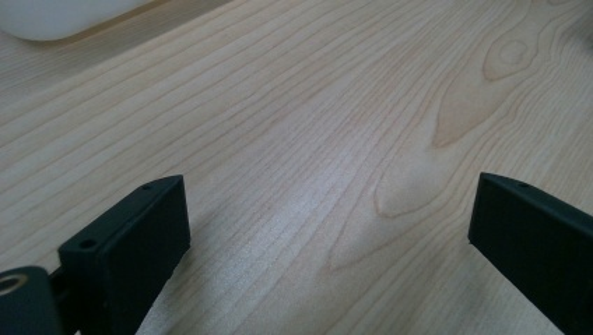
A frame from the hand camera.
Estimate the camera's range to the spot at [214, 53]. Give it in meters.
Around 0.150 m.
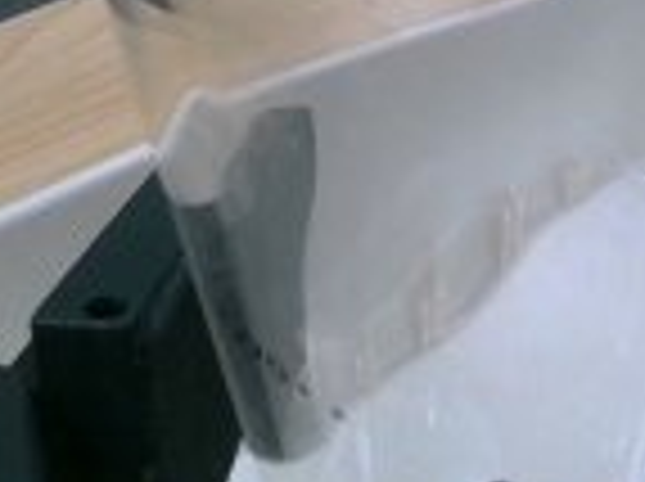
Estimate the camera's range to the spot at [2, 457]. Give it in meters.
Around 0.064 m.
